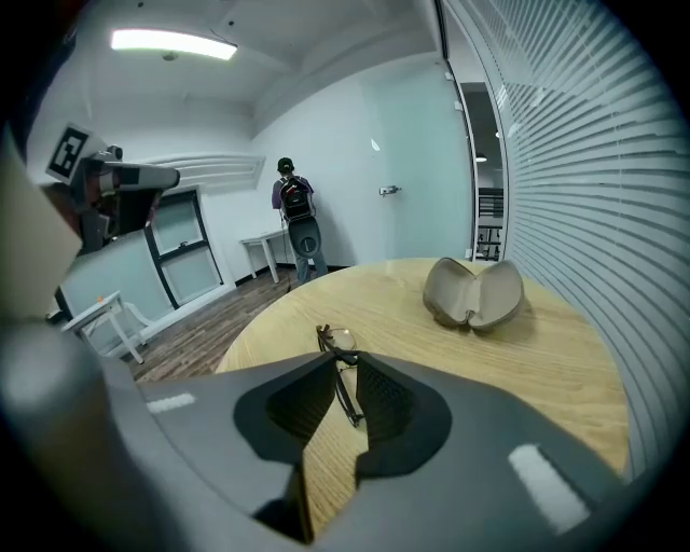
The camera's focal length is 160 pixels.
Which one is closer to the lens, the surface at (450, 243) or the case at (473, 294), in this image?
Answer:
I'd say the case at (473, 294).
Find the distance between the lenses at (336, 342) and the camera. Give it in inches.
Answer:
8 in.
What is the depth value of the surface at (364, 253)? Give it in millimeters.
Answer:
Roughly 2045 mm.
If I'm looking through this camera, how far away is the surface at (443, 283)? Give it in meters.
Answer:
Somewhere near 0.25 m.
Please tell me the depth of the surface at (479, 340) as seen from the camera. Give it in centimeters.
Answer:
Looks like 17 cm.
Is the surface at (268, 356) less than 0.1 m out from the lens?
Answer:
No
